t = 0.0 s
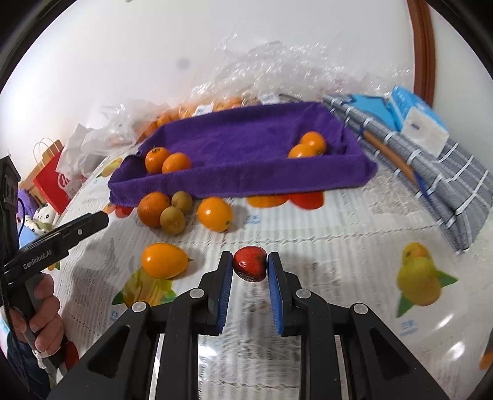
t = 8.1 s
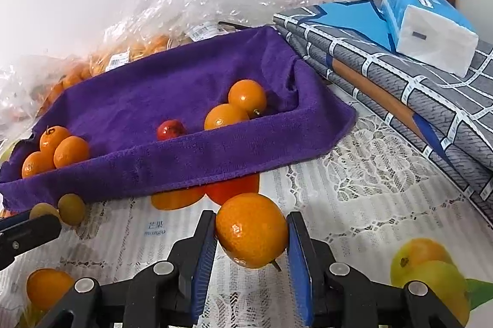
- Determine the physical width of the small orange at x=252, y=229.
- About 2.9 cm
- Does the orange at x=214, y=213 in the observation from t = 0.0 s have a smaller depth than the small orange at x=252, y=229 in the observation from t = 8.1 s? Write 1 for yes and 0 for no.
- 0
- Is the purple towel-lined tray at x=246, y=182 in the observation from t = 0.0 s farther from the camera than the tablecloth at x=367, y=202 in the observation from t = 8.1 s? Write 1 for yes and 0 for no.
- 1
